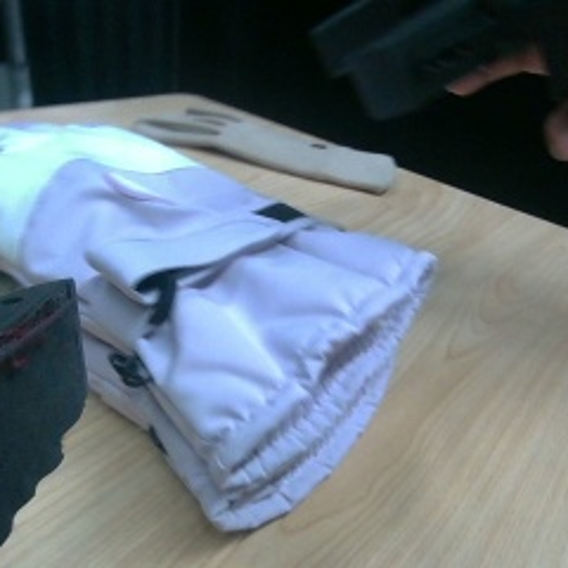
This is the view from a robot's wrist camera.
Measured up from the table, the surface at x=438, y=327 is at 0 cm.
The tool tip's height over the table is 9 cm.
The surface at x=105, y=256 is 7 cm above the table.
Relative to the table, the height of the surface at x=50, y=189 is 7 cm.
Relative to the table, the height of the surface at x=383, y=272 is 6 cm.
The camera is 15 cm above the table.
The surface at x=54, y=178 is 7 cm above the table.
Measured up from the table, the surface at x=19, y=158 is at 7 cm.
